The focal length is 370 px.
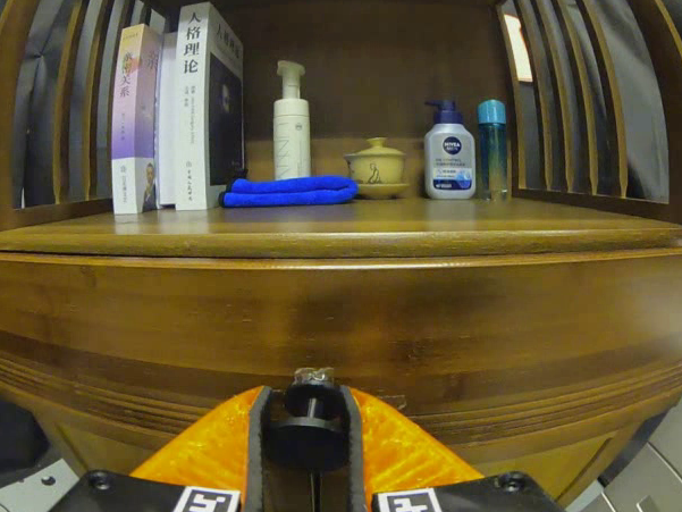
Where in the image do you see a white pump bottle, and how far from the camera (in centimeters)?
(291,124), 41.1 centimeters

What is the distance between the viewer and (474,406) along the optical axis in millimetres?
180

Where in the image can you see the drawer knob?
(309, 425)

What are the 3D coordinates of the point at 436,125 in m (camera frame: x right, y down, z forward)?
(0.121, -0.185, 0.427)

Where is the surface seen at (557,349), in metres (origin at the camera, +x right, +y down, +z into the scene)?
(0.119, 0.058, 0.172)

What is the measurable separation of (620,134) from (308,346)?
33.9 cm

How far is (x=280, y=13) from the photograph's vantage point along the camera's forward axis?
0.464 meters

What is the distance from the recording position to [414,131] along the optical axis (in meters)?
0.504

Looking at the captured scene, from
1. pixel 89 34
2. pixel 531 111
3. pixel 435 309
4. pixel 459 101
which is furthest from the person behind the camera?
pixel 459 101

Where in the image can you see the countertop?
(464, 224)

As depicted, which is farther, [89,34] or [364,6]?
[364,6]

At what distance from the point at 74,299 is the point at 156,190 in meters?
0.232

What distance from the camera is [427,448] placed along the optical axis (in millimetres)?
101

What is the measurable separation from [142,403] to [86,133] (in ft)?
1.105

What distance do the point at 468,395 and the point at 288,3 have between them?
2.075 feet

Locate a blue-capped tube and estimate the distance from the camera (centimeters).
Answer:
[491, 147], 42.3 centimeters

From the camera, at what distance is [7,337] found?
185 millimetres

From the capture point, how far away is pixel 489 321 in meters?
0.168

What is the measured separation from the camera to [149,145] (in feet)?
1.131

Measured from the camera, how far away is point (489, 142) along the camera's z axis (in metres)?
0.424

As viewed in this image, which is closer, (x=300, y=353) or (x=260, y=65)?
(x=300, y=353)

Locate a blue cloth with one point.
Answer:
(291, 190)

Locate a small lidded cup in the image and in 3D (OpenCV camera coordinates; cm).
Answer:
[377,165], at (4.4, -12.4, 43.0)
